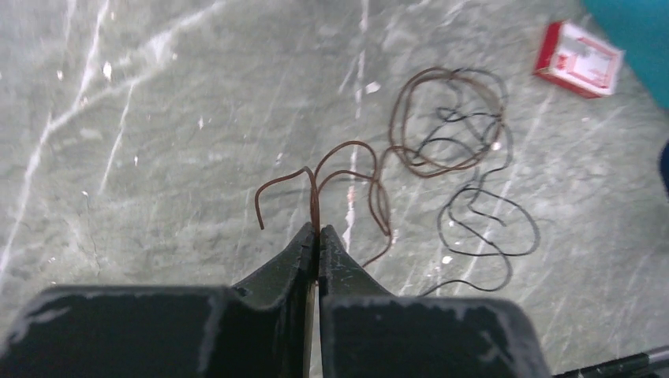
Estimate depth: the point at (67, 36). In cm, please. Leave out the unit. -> 15.9
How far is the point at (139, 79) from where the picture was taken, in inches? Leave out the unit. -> 6.8
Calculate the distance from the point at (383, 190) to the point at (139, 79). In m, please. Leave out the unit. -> 0.157
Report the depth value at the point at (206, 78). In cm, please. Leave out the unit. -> 18.2
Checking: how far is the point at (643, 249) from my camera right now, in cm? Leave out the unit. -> 35.0
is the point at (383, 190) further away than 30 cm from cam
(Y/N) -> N
